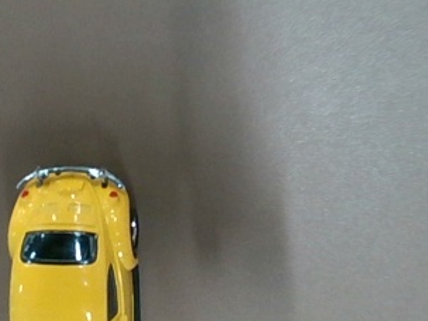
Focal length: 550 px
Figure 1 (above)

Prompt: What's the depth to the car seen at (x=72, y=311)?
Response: 17.9 cm

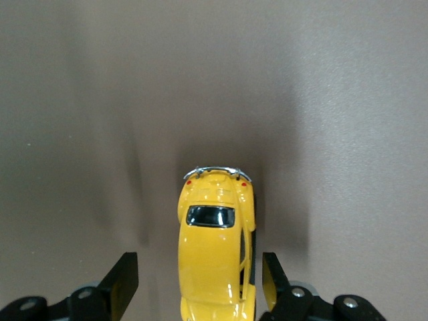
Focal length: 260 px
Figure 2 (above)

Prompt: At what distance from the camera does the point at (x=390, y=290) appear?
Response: 15.7 cm

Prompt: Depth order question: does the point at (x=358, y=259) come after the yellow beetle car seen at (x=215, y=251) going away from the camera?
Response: yes

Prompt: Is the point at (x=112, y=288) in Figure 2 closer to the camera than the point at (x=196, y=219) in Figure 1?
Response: yes

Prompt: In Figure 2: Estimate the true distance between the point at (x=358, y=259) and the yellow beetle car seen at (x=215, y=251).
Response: 9.1 cm

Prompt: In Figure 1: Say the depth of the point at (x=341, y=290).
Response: 21.5 cm

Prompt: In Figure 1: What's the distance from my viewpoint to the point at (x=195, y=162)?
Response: 20.5 cm

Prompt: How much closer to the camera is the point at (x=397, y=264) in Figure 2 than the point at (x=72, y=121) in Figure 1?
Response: 4.7 cm

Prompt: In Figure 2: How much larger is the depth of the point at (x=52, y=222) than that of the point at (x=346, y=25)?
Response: 5.8 cm

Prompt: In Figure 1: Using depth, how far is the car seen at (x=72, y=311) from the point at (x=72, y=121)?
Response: 6.9 cm

